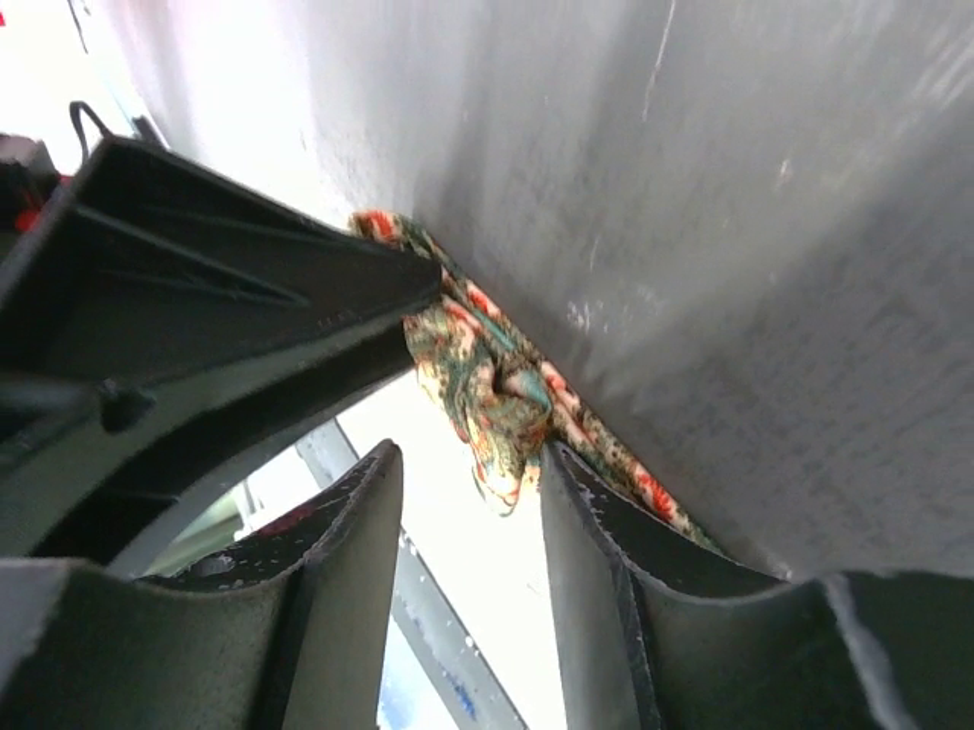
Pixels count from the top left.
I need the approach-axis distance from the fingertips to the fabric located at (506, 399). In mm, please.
Something like 9 mm.
